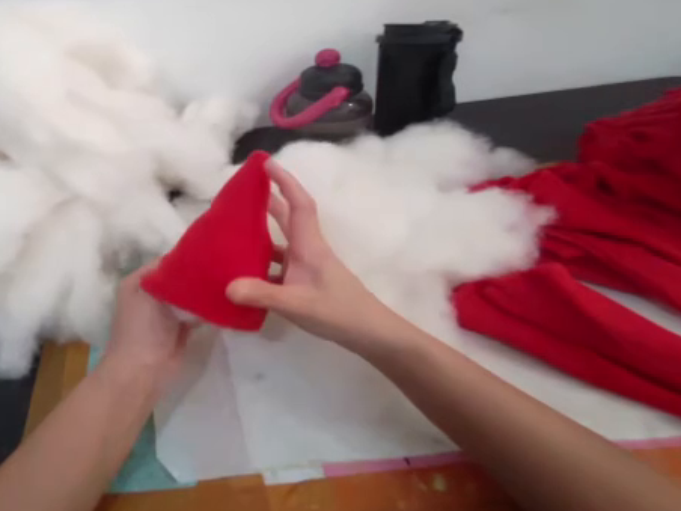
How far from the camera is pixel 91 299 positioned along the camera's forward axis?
1.246 feet

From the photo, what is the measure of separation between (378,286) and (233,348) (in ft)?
0.429

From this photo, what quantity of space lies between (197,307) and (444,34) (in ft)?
1.587

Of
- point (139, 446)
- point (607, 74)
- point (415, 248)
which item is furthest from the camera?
point (607, 74)

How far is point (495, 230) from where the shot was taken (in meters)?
0.461

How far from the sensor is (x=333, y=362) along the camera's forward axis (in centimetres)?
41.9

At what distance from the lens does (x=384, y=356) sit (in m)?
0.328

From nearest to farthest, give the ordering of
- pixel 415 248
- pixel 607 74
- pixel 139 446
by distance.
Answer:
pixel 139 446, pixel 415 248, pixel 607 74

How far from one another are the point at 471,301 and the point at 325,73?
402 millimetres

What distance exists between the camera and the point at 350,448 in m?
0.381

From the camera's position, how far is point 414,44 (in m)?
0.554

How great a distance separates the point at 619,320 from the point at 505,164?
25.7cm

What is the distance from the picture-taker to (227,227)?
31.8cm

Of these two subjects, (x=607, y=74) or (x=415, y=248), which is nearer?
(x=415, y=248)

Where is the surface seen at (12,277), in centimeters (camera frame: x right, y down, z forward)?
(-26.4, 3.6, 35.6)

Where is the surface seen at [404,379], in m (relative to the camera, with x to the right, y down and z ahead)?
(0.029, 0.090, 0.339)

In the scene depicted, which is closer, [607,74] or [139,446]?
[139,446]

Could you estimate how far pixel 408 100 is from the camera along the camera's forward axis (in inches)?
24.50

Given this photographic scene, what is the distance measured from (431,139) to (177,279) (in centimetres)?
34.8

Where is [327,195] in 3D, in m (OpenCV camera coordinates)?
(-0.008, -0.060, 0.389)

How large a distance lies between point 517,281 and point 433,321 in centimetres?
7.3

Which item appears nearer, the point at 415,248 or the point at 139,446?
the point at 139,446

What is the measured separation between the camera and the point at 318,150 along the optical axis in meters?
0.403
